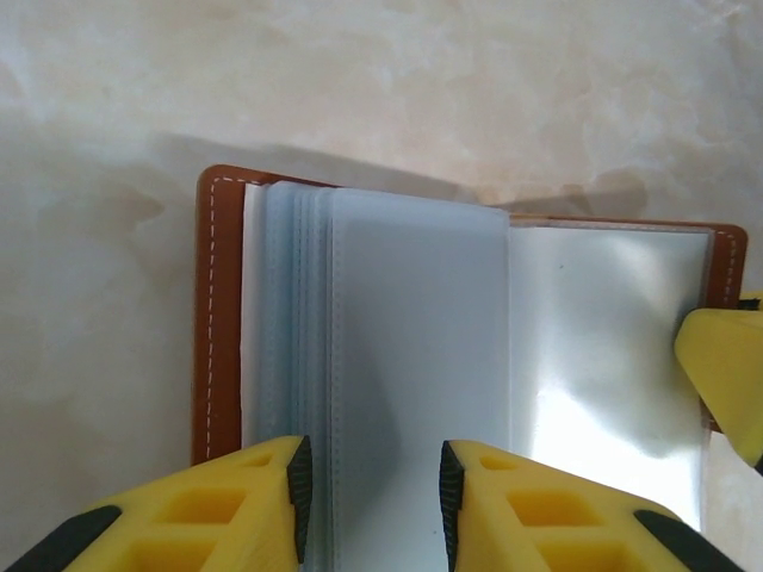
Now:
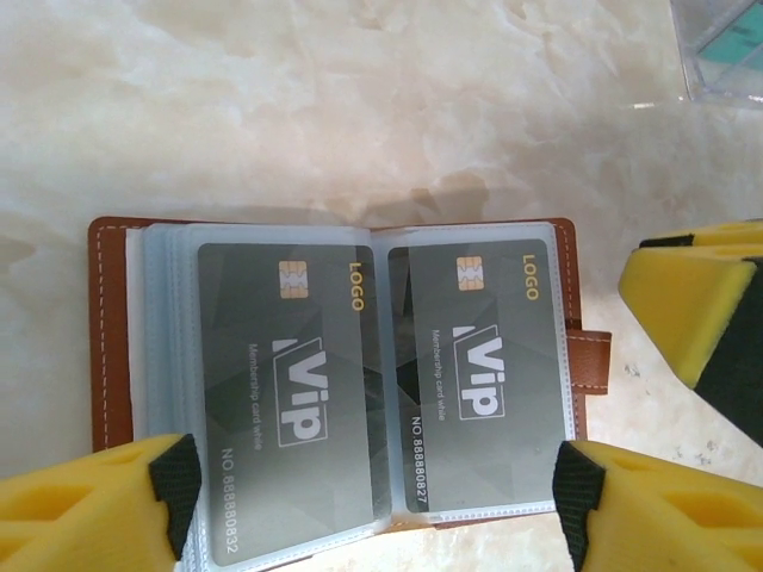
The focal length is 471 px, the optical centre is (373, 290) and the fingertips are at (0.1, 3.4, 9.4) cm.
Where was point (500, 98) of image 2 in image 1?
[671, 87]
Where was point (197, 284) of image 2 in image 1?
[334, 261]
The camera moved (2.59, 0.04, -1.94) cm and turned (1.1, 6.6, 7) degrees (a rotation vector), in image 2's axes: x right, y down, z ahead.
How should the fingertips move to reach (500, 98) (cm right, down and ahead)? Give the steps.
Match in image 1: (671, 87)
Lens distortion: small
With the camera's turn undone = (671, 87) rotated by (-1.1, -6.6, -7) degrees = (574, 80)
Shift in x = 574 - 500 = 74 px
Pixels from centre = 574 - 373 = 201 px
Depth = (focal length * move right - pixels from centre * move ahead) / shift = (471 * 2.59 - 201 * (-1.94)) / 74 = (1219.89 - (-389.94)) / 74 = 1609.83 / 74 = 21.8 cm
Right of the camera = (x - centre x) * depth / focal length = (500 - 373) * 21.8 / 471 = 5.9 cm
Down from the camera = (y - centre y) * depth / focal length = (98 - 290) * 21.8 / 471 = -8.9 cm
From the fingertips = (right, down, depth) - fingertips = (5.9, -8.9, 21.8) - (0.1, 3.4, 9.4) = (5.8, -12.3, 12.4) cm
Between the fingers? no
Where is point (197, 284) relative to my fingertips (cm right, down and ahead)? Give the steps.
Match in image 1: (334, 261)
Lens distortion: small
With the camera's turn undone = (334, 261) rotated by (-1.1, -6.6, -7) degrees = (276, 278)
Shift in x = 276 - 197 = 79 px
Pixels from centre = 276 - 373 = -97 px
Depth = (focal length * move right - pixels from centre * move ahead) / shift = (471 * 2.59 - (-97) * (-1.94)) / 79 = (1219.89 - 188.18) / 79 = 1031.71 / 79 = 13.1 cm
Right of the camera = (x - centre x) * depth / focal length = (197 - 373) * 13.1 / 471 = -4.9 cm
Down from the camera = (y - centre y) * depth / focal length = (284 - 290) * 13.1 / 471 = -0.2 cm
From the fingertips = (right, down, depth) - fingertips = (-4.9, -0.2, 13.1) - (0.1, 3.4, 9.4) = (-5.0, -3.6, 3.7) cm
Between the fingers? no
